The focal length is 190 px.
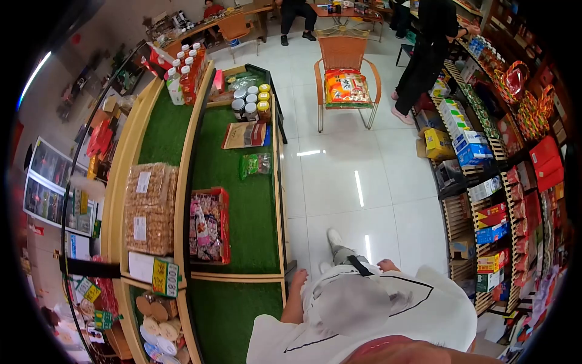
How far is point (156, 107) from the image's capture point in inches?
29.22

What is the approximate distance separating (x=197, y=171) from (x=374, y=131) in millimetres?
1686

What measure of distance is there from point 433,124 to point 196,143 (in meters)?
2.025

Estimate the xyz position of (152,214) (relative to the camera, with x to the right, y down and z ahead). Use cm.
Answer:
(-48.2, 10.6, 48.5)

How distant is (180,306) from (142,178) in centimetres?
48.2

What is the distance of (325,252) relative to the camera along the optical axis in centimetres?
143.3

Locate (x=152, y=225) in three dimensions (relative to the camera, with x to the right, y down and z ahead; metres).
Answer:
(-0.474, 0.143, 0.469)

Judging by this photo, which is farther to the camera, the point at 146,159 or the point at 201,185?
the point at 201,185

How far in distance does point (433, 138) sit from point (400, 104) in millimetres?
508

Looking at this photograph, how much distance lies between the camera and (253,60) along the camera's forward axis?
7.965 ft

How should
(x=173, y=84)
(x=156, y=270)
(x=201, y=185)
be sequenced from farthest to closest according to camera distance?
(x=201, y=185) → (x=173, y=84) → (x=156, y=270)

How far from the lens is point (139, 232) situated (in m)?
0.447

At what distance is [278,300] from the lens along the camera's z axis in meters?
0.829

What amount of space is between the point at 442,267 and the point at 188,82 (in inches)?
91.64

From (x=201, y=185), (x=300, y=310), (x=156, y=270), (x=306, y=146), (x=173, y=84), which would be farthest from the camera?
(x=306, y=146)

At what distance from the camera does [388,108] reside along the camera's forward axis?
176.7cm

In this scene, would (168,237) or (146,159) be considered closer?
(168,237)

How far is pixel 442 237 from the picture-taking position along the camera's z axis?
4.281 feet

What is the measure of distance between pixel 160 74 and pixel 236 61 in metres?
2.222

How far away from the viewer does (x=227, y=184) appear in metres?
1.050

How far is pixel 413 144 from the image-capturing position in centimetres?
164.1

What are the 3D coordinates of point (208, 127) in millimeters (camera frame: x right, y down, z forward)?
(-620, -393, 1187)

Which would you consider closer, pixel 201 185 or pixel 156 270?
pixel 156 270
